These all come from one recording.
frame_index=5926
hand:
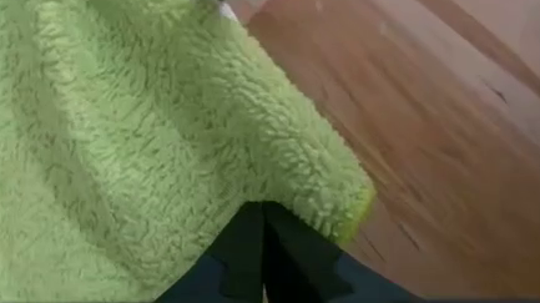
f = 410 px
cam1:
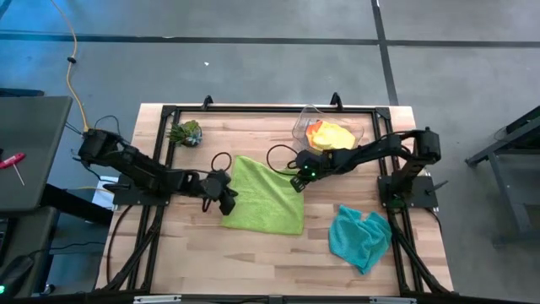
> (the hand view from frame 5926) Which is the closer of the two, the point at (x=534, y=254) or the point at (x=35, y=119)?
The point at (x=534, y=254).
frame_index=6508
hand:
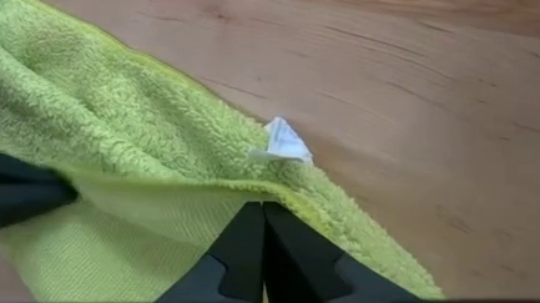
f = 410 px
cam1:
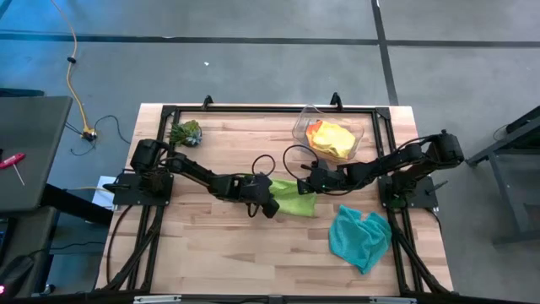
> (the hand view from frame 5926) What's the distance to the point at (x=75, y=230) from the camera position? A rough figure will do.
12 centimetres.
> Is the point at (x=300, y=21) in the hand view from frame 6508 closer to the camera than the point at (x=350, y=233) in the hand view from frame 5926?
No.
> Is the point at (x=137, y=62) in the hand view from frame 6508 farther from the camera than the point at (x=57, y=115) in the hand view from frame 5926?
Yes.
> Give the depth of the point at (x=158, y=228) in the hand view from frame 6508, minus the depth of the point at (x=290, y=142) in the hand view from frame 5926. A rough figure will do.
6 centimetres.
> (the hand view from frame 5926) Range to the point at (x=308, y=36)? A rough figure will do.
11 centimetres.
